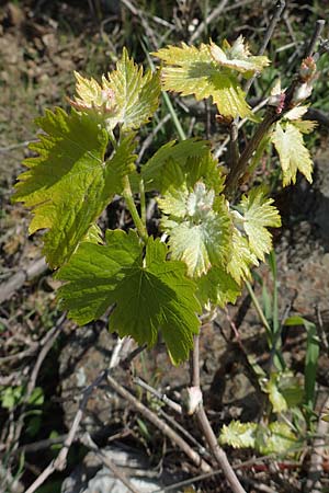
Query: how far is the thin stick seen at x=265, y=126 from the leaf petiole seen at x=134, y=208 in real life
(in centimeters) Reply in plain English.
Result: The real-world distance between the leaf petiole seen at x=134, y=208 and the thin stick seen at x=265, y=126 is approximately 8.3 centimeters.
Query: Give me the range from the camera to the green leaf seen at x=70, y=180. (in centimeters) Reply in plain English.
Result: The image puts the green leaf seen at x=70, y=180 at a depth of 40.5 centimeters.
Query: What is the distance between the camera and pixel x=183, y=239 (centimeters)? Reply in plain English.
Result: The distance between the lens and pixel x=183, y=239 is 42.2 centimeters.
